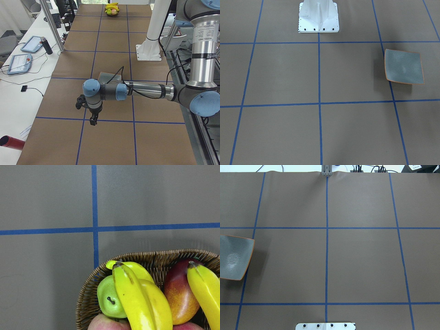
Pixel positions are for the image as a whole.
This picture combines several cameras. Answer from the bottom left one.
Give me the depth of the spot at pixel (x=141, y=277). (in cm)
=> 26.8 cm
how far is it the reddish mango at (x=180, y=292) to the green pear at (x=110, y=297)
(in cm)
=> 11.6 cm
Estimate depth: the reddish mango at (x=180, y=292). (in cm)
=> 25.7 cm
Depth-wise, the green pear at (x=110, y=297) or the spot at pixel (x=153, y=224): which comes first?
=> the green pear at (x=110, y=297)
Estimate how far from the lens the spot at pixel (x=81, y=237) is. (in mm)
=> 329 mm
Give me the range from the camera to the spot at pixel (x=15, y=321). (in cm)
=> 34.0 cm
